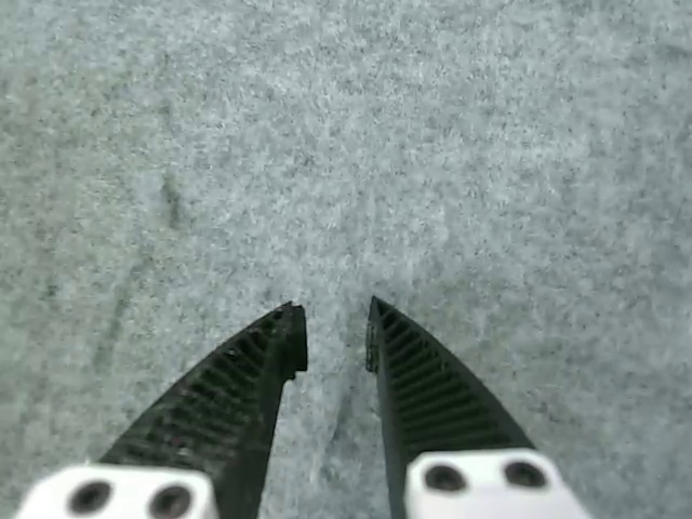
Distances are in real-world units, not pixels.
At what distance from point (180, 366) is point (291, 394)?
0.035 m

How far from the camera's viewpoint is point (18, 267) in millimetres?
158

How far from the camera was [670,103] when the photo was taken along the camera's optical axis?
0.150 metres

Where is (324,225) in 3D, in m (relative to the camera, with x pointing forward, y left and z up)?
(0.152, 0.005, 0.008)

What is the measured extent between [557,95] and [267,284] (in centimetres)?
10.7

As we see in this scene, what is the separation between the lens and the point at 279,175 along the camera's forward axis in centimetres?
15.6

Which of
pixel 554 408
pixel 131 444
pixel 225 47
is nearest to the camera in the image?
pixel 131 444

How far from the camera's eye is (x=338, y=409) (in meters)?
0.144

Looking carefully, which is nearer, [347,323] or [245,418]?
[245,418]

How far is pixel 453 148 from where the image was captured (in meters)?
0.153

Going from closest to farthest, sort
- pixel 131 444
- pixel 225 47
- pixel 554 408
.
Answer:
1. pixel 131 444
2. pixel 554 408
3. pixel 225 47

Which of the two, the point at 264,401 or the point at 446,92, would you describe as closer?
the point at 264,401

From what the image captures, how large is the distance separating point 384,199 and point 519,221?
41mm

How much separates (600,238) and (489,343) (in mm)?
45

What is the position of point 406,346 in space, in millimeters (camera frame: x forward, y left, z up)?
(114, -15, -22)

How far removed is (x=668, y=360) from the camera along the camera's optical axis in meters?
0.140

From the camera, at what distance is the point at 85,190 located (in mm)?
160

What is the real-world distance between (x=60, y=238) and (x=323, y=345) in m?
0.092

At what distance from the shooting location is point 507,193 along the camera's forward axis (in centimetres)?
15.0

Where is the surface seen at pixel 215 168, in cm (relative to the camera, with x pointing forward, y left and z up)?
(15.8, 4.0, 2.7)

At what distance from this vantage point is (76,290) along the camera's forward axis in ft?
0.510

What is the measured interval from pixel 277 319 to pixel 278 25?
10.1 cm

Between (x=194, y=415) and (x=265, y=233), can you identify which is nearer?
(x=194, y=415)
